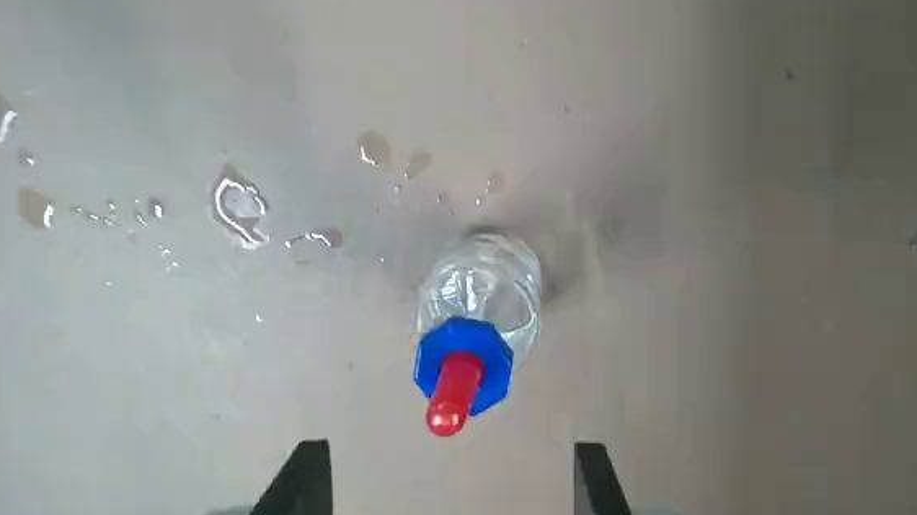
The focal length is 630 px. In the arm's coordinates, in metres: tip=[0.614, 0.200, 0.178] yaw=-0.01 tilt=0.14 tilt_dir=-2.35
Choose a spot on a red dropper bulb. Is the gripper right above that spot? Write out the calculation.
Red dropper bulb: at (454, 396)
Going straight down, the gripper lands at: (485, 356)
Error right in the image ≈ -0.008 m
Error up in the image ≈ -0.005 m
Image right, in the arm's axes = (cos(yaw), sin(yaw)) = (cos(-0.01), sin(-0.01)) = (1.000, -0.010)
Image up, in the arm's axes = (-sin(yaw), cos(yaw)) = (0.010, 1.000)
Move = error right × image right + error up × image up = -0.008 × (1.000, -0.010) + (-0.005) × (0.010, 1.000) = (-0.008, -0.005) m
New position = tip + move = (0.614, 0.200) + (-0.008, -0.005) = (0.606, 0.195) m
Distance to move = √((-0.008)² + (-0.005)²) = 0.009 m
Lined up (within 0.02 m)? 0.009 < 0.02, so yes
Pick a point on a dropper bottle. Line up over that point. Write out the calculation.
Dropper bottle: at (480, 294)
Going straight down, the gripper lands at: (485, 356)
Error right in the image ≈ -0.006 m
Error up in the image ≈ 0.011 m
Image right, in the arm's axes = (cos(yaw), sin(yaw)) = (cos(-0.01), sin(-0.01)) = (1.000, -0.010)
Image up, in the arm's axes = (-sin(yaw), cos(yaw)) = (0.010, 1.000)
Move = error right × image right + error up × image up = -0.006 × (1.000, -0.010) + 0.011 × (0.010, 1.000) = (-0.006, 0.011) m
New position = tip + move = (0.614, 0.200) + (-0.006, 0.011) = (0.608, 0.211) m
Distance to move = √((-0.006)² + 0.011²) = 0.013 m
Already lined up (within 0.02 m)? 0.013 < 0.02, so yes
